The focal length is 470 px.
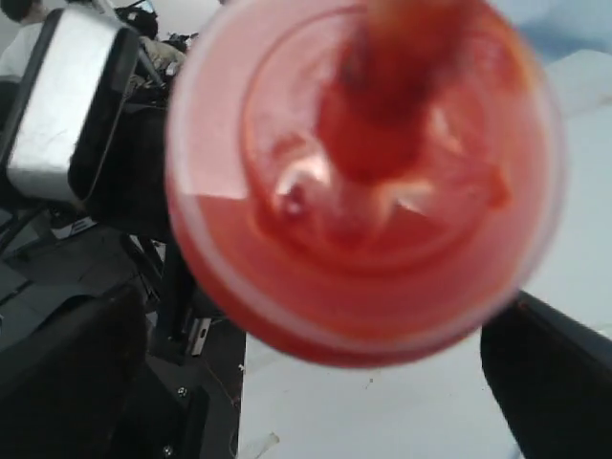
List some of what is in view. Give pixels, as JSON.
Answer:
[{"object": "cap", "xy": [363, 172]}]

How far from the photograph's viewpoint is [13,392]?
0.071m

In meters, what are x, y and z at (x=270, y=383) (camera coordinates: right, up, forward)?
(-0.036, -0.178, 0.486)

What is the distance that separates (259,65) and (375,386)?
399 mm

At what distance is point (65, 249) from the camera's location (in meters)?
3.462

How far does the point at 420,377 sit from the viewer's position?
423 mm

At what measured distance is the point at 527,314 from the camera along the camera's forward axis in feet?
0.328

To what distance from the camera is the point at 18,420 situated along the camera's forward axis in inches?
2.85

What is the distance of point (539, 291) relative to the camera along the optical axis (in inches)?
17.78

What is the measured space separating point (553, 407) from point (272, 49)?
8.7 centimetres

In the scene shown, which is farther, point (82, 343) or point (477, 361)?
point (477, 361)

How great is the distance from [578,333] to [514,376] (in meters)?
0.020

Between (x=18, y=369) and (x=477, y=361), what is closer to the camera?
(x=18, y=369)

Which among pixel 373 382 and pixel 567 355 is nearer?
pixel 567 355

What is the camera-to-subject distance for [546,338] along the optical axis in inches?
3.63

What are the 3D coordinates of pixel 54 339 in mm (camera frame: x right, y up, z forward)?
(-46, -24, 87)

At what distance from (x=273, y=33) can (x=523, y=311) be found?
7.7 centimetres

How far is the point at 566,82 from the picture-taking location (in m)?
0.798
